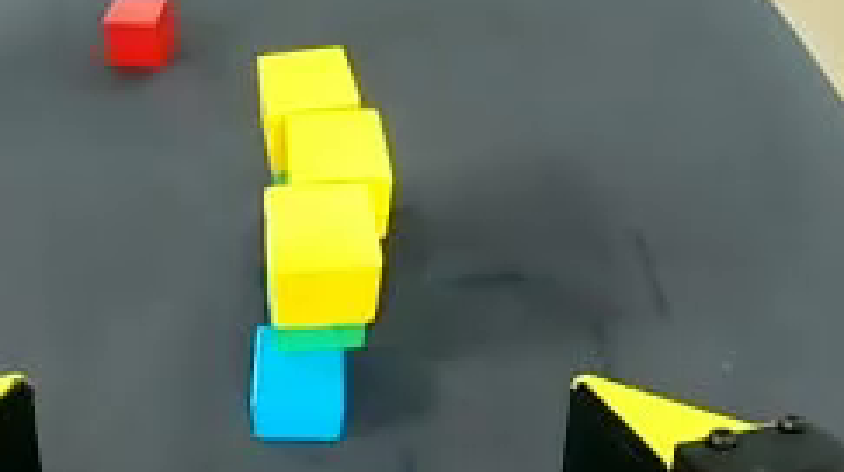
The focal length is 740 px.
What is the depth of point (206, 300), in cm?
28.5
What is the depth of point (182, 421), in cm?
24.7
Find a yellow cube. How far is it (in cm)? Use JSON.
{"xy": [324, 251], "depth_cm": 19.3}
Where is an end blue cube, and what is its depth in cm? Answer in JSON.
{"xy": [293, 383], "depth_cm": 22.9}
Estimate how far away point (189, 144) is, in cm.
34.9
